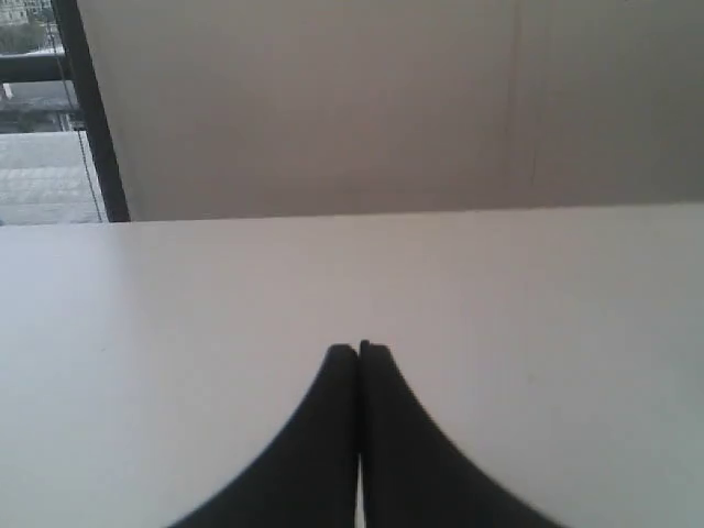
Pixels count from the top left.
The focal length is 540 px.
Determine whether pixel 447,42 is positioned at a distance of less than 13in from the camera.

No.

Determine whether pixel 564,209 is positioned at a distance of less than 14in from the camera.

No.

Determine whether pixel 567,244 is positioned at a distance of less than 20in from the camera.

No.

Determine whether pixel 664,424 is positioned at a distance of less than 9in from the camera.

No.

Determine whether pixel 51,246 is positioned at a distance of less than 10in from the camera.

No.

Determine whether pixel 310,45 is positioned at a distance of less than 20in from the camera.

No.

